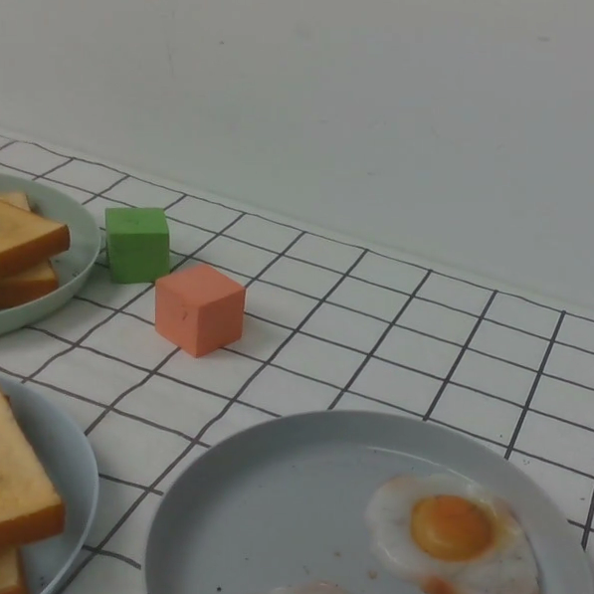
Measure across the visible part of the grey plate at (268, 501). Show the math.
True span ≈ 18.8 cm
Edges: (146, 544), (580, 544)
Apparent span = 580 - 146 = 434 px
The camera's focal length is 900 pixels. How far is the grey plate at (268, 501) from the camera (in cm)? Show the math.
Distance from the camera = focal length · true span / apparent span = 900 · 18.8 / 434 = 39.0 cm
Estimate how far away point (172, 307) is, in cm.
50.5
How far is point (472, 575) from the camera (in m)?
0.392
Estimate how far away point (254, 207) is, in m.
0.671
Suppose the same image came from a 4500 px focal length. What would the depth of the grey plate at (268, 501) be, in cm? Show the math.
Distance from the camera = focal length · true span / apparent span = 4500 · 18.8 / 434 = 194.9 cm
